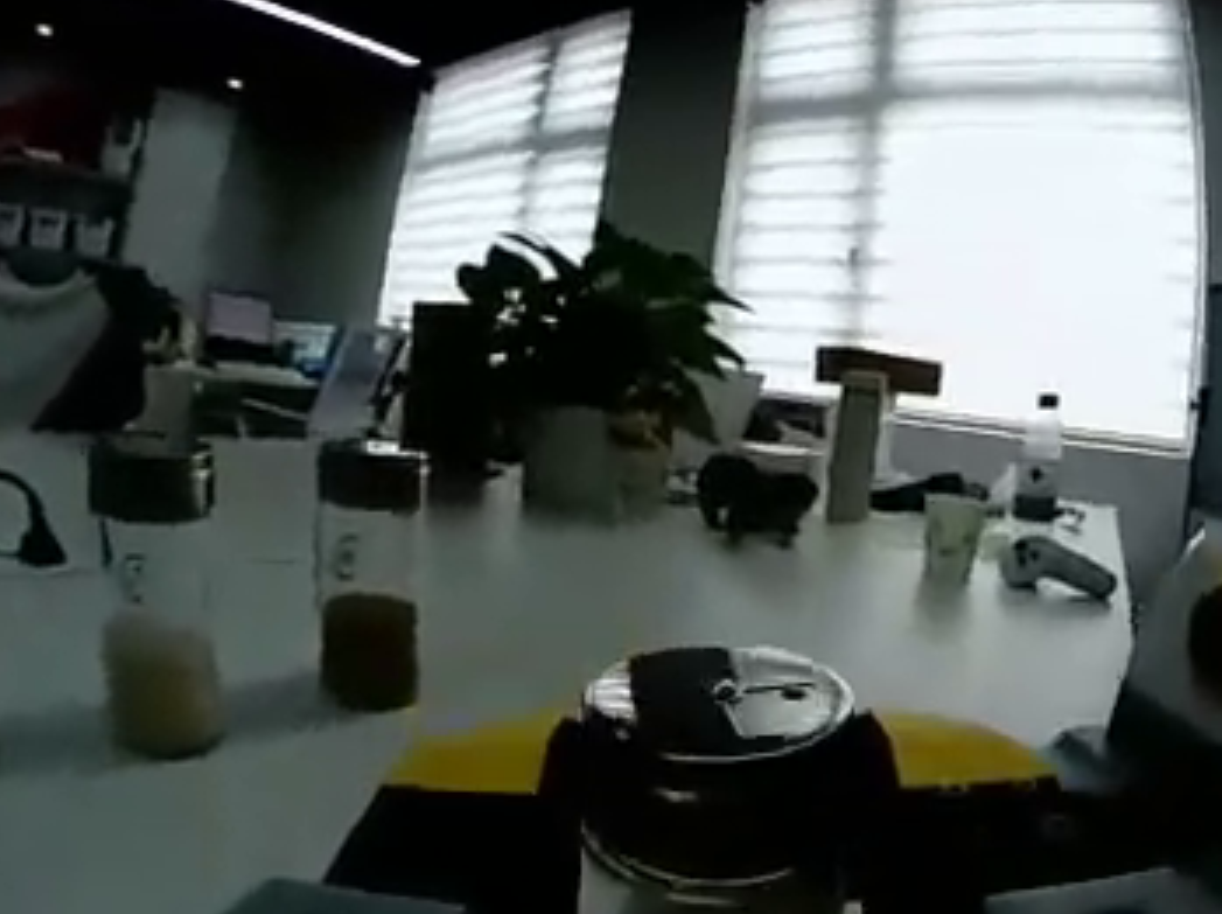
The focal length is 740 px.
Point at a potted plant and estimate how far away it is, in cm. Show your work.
Location: (603, 337)
Opposite edges: (588, 249), (652, 503)
Size in pixels = sqrt((652 - 588)^2 + (503 - 249)^2) = 262 px
Actual size ≈ 33.4 cm
Distance = focal length * actual size / size in pixels = 740 * 33.4 / 262 = 94.3 cm
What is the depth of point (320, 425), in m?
2.12
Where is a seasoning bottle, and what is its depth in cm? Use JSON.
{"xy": [369, 485], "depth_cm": 29.0}
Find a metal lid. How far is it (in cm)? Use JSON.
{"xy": [145, 478], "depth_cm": 19.7}
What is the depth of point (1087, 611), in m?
0.63
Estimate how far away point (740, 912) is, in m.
0.10
